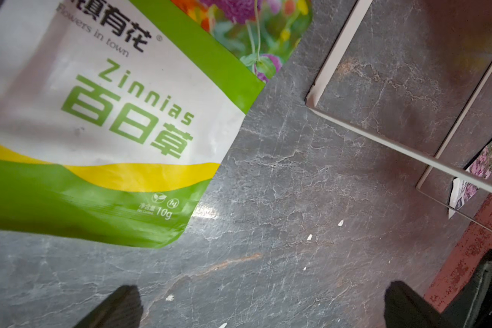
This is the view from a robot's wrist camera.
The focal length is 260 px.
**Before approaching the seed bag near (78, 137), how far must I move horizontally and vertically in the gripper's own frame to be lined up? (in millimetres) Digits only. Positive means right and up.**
(-83, 41)

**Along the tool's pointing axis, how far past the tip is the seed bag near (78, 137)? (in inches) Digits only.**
1.7

